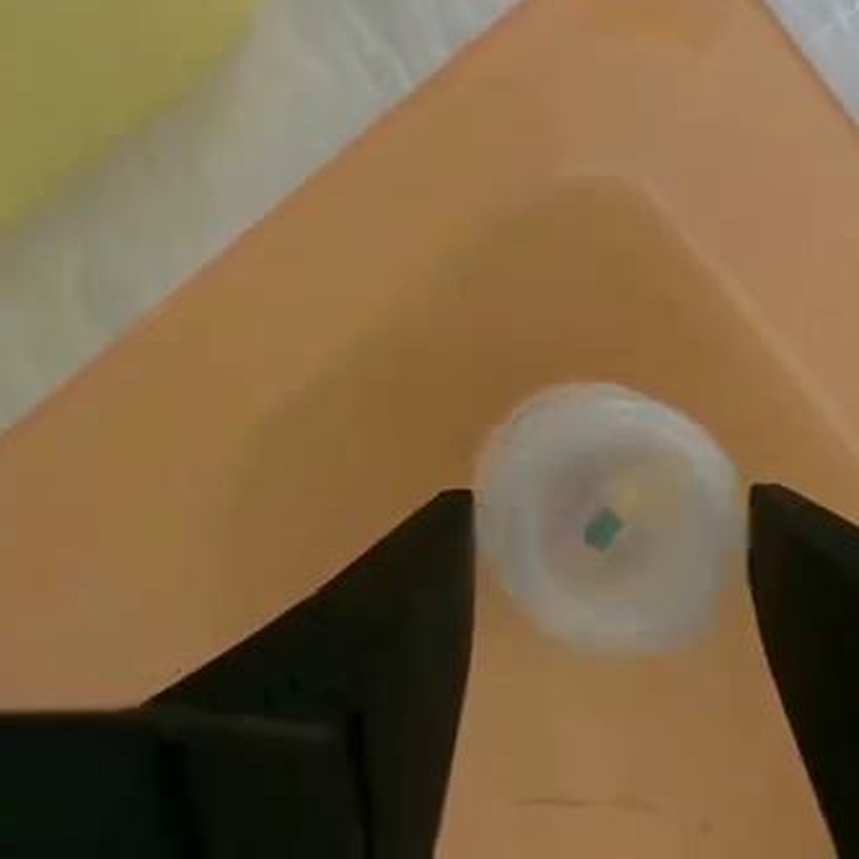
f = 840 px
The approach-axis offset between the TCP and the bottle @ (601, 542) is 3.7cm.
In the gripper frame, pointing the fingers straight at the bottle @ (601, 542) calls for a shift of 0.2cm left and 2.2cm down.
